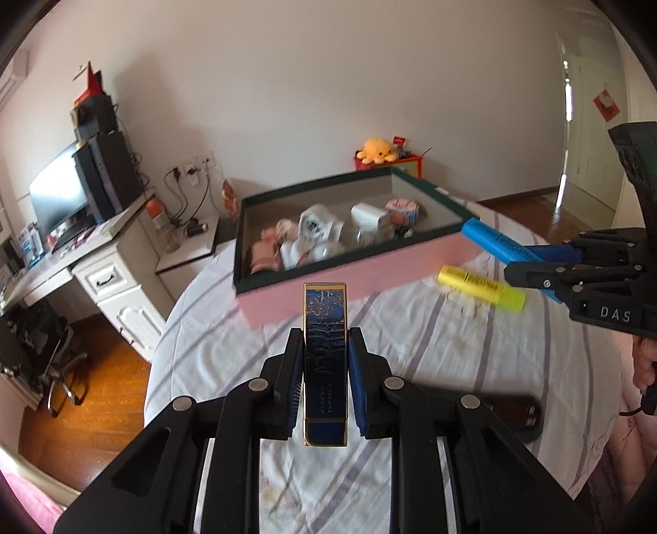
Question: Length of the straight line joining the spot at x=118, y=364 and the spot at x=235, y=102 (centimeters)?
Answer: 161.8

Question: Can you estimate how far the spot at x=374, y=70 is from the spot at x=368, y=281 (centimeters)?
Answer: 138.6

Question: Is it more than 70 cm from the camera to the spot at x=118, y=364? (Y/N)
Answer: Y.

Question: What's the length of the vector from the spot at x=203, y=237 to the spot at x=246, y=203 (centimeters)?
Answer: 80.9

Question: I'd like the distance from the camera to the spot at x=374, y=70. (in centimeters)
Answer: 104.9

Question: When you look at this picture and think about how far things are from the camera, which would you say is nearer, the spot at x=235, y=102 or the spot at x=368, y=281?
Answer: spot at x=368, y=281

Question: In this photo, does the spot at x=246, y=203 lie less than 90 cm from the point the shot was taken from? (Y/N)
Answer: Y.

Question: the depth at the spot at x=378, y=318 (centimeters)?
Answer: 23.9

